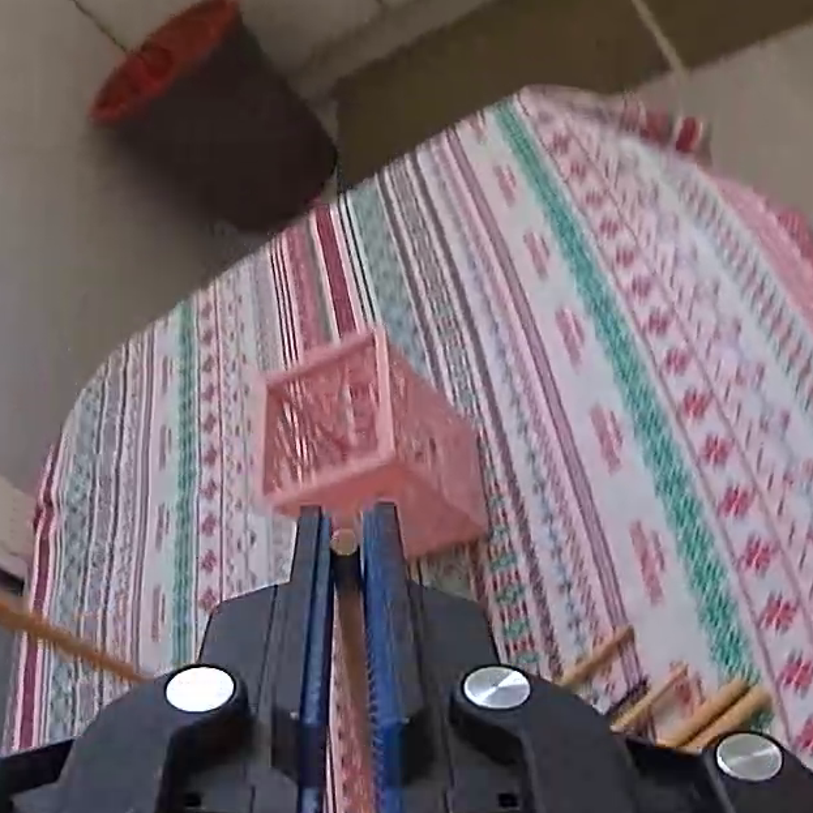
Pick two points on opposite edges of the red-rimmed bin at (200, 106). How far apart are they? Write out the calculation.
Actual size ≈ 23.1 cm
Opposite edges: (155, 172), (285, 81)
Size in the image = √((285 - 155)² + (172 - 81)²) = 159 px
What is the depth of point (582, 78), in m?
0.994
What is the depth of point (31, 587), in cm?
60.7
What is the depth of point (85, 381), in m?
0.953
